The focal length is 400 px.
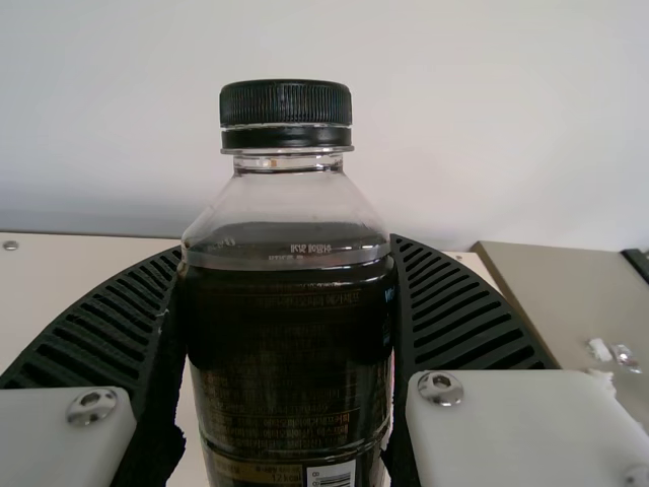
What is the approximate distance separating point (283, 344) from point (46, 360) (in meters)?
0.048

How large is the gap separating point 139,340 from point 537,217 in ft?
2.802

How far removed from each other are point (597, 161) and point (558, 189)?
76 mm

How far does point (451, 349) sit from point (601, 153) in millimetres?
770

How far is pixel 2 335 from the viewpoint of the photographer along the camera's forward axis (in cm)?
40.6

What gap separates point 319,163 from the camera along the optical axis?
4.13 inches

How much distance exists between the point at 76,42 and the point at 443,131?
1.586ft

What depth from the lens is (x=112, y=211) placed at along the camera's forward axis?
599 millimetres

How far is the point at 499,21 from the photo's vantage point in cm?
48.5

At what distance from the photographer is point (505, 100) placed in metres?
0.569

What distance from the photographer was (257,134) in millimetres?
98

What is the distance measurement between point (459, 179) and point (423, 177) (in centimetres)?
6.9

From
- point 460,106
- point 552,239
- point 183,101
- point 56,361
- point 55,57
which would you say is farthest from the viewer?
point 552,239

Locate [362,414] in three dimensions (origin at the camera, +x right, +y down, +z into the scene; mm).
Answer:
(10, 47, 104)

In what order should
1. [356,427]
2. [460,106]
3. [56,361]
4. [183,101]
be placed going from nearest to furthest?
[56,361] → [356,427] → [183,101] → [460,106]

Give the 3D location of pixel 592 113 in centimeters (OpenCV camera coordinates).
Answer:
(41.4, -19.1, 60.5)

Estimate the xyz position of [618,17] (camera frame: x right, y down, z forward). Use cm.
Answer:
(37.1, -27.7, 49.6)

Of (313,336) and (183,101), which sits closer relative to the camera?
(313,336)

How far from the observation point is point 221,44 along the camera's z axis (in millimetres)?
453

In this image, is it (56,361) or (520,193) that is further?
(520,193)

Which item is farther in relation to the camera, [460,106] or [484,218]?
[484,218]

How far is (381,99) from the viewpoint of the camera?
54.7cm

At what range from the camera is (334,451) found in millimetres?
101
